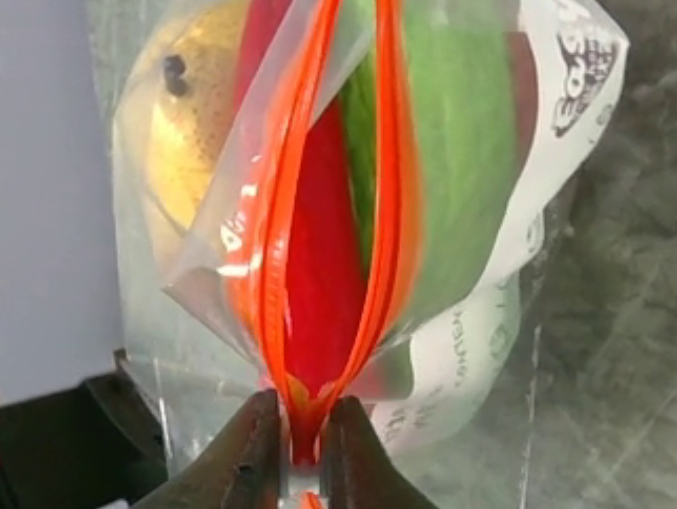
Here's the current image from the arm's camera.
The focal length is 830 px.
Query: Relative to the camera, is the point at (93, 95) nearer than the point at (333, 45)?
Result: No
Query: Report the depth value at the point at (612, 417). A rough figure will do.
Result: That's 0.30 m.
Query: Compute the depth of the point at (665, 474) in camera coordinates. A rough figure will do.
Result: Looks like 0.28 m.
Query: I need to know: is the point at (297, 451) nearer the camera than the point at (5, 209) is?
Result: Yes
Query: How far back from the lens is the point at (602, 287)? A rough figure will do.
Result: Depth: 0.29 m.
